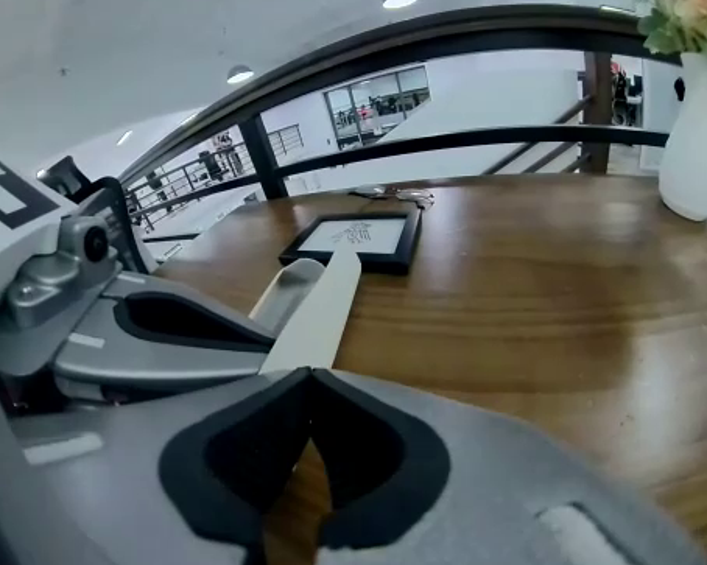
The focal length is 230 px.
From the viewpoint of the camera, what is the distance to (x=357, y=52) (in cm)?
32.2

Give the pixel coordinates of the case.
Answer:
[313, 298]

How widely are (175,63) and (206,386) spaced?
5.076m

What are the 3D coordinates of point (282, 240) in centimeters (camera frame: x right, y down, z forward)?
(-10.4, -6.2, 33.0)

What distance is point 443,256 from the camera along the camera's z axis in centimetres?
22.5

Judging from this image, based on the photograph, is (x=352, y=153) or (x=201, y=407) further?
(x=352, y=153)

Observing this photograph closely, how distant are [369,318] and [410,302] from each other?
1.38 inches

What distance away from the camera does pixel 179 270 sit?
33.5 cm

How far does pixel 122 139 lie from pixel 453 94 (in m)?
5.392

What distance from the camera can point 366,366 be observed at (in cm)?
15.3

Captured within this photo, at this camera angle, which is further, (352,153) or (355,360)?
(352,153)

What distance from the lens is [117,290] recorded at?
0.282 ft

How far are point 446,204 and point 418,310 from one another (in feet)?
0.631

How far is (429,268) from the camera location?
0.711 ft

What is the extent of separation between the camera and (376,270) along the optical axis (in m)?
0.225

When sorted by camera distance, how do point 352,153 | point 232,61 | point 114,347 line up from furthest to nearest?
point 232,61
point 352,153
point 114,347

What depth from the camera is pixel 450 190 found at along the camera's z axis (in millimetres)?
336

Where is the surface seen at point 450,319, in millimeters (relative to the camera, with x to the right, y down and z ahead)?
(71, 28, 169)
